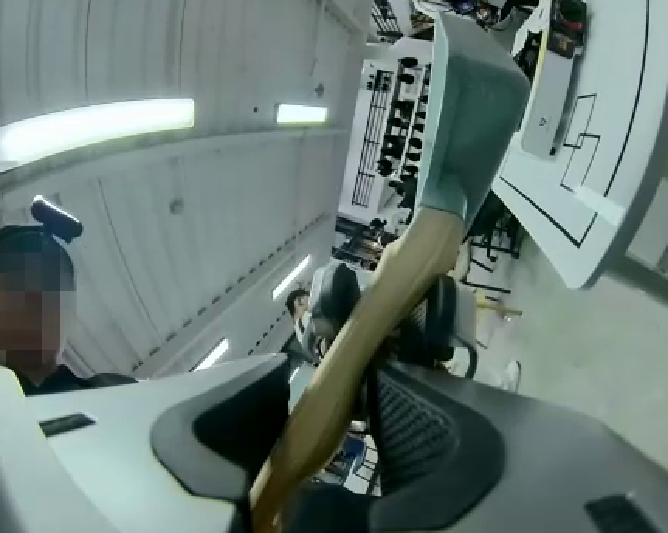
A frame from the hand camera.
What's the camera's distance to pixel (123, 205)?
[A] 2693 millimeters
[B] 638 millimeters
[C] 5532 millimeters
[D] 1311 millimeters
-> D
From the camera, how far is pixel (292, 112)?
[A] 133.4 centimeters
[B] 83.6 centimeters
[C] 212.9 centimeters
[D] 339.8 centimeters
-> C
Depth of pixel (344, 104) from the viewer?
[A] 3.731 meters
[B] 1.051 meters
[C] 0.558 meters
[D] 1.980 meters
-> A
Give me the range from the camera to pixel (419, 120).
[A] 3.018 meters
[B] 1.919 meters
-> A
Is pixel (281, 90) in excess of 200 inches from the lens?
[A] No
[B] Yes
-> A
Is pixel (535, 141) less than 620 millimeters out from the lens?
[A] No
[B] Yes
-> B
